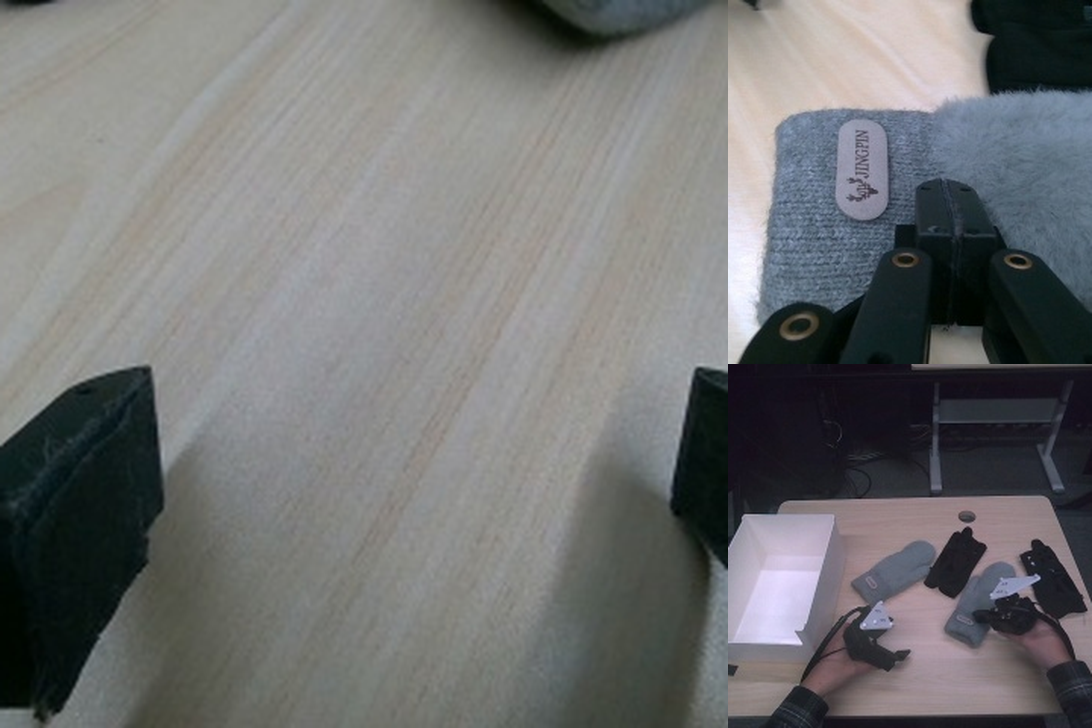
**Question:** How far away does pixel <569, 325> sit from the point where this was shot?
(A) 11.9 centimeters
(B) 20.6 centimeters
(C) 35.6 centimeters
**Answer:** A

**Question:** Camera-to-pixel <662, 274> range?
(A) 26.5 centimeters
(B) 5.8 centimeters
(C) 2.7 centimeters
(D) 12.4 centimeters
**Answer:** D

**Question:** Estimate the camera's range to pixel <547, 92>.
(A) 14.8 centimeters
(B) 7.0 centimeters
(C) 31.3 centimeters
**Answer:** A

